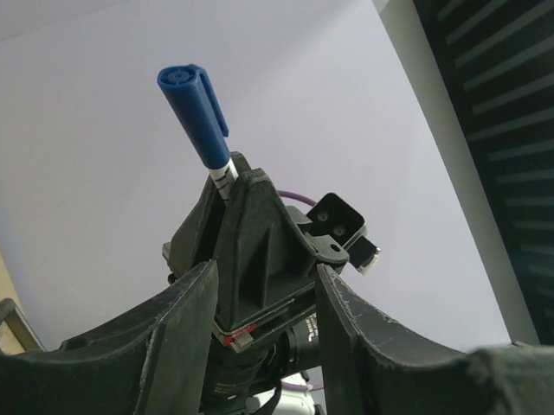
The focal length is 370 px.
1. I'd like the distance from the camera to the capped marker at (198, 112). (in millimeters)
Approximately 114 mm.
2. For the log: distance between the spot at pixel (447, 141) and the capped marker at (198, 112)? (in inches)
Close to 98.8 in.
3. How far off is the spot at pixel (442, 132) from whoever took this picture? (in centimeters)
That's 233.1 cm.
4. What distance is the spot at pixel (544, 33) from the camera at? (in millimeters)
Close to 1677 mm.
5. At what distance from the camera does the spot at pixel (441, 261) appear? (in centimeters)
Maybe 80.8 cm.
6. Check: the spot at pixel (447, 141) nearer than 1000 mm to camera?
no
